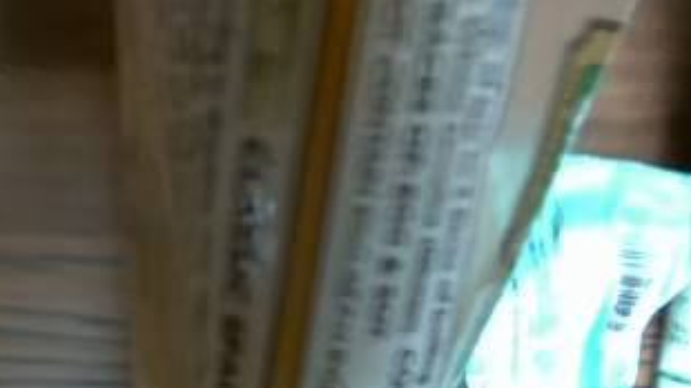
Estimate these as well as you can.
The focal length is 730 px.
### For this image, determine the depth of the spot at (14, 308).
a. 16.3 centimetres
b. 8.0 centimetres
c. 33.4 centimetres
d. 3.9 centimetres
a.

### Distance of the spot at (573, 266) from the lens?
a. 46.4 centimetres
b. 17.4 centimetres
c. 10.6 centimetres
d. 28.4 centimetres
b.

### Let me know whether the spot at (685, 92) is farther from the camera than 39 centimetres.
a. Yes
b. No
b.

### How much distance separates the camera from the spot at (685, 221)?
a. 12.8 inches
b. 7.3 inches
b.

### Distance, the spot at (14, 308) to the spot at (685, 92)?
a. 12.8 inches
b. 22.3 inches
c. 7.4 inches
c.

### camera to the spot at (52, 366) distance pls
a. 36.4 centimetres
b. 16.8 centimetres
b.

